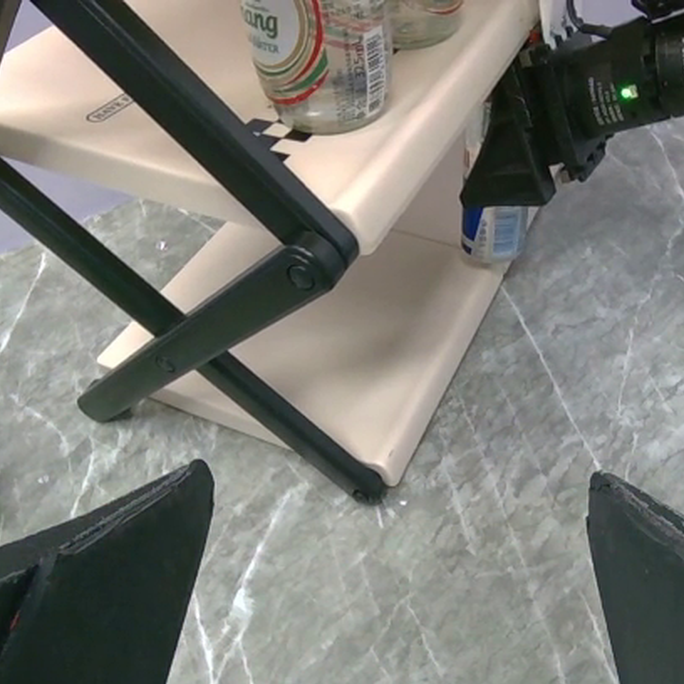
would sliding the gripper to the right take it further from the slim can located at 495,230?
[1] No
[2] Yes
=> [1] No
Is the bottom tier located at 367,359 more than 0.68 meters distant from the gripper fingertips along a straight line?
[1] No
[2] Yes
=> [1] No
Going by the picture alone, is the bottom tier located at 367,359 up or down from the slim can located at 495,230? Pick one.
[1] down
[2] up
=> [1] down
